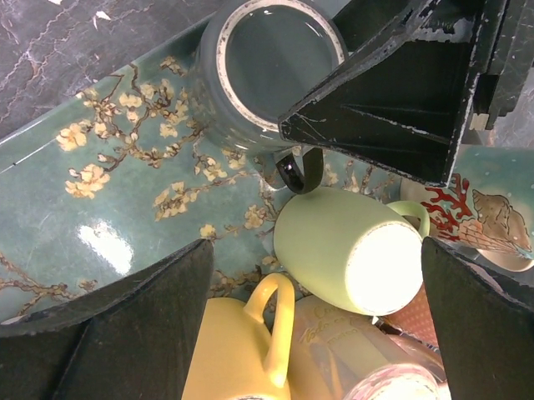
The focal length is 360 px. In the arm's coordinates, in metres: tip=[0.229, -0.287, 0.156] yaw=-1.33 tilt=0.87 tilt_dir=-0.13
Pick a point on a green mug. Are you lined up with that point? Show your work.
Green mug: pixel (347, 243)
Going straight down, the gripper lands at: (246, 211)
Gap right in the picture ≈ 0.039 m
Gap up in the picture ≈ -0.012 m
Picture right, in the arm's axes = (cos(yaw), sin(yaw)) = (cos(-1.33), sin(-1.33)) = (0.238, -0.971)
Picture up, in the arm's axes = (-sin(yaw), cos(yaw)) = (0.971, 0.238)
Move = gap right × picture right + gap up × picture up = 0.039 × (0.238, -0.971) + (-0.012) × (0.971, 0.238) = (-0.002, -0.041) m
Target = tip + move = (0.229, -0.287) + (-0.002, -0.041) = (0.227, -0.328) m
Length of the move = √((-0.002)² + (-0.041)²) = 0.041 m
Lined up (within 0.02 m)? 0.041 ≥ 0.02, so no
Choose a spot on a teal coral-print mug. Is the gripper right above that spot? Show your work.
Teal coral-print mug: pixel (526, 204)
Going straight down, the gripper lands at: (246, 211)
Gap right in the picture ≈ 0.152 m
Gap up in the picture ≈ 0.008 m
Picture right, in the arm's axes = (cos(yaw), sin(yaw)) = (cos(-1.33), sin(-1.33)) = (0.238, -0.971)
Picture up, in the arm's axes = (-sin(yaw), cos(yaw)) = (0.971, 0.238)
Move = gap right × picture right + gap up × picture up = 0.152 × (0.238, -0.971) + 0.008 × (0.971, 0.238) = (0.044, -0.146) m
Target = tip + move = (0.229, -0.287) + (0.044, -0.146) = (0.273, -0.433) m
Length of the move = √(0.044² + (-0.146)²) = 0.152 m
Lined up (within 0.02 m)? 0.152 ≥ 0.02, so no
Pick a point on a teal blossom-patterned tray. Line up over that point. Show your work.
Teal blossom-patterned tray: pixel (104, 187)
Going straight down, the gripper lands at: (246, 211)
Gap right in the picture ≈ -0.094 m
Gap up in the picture ≈ 0.021 m
Picture right, in the arm's axes = (cos(yaw), sin(yaw)) = (cos(-1.33), sin(-1.33)) = (0.238, -0.971)
Picture up, in the arm's axes = (-sin(yaw), cos(yaw)) = (0.971, 0.238)
Move = gap right × picture right + gap up × picture up = -0.094 × (0.238, -0.971) + 0.021 × (0.971, 0.238) = (-0.002, 0.096) m
Target = tip + move = (0.229, -0.287) + (-0.002, 0.096) = (0.227, -0.191) m
Length of the move = √((-0.002)² + 0.096²) = 0.096 m
Lined up before the move (within 0.02 m)? 0.096 ≥ 0.02, so no
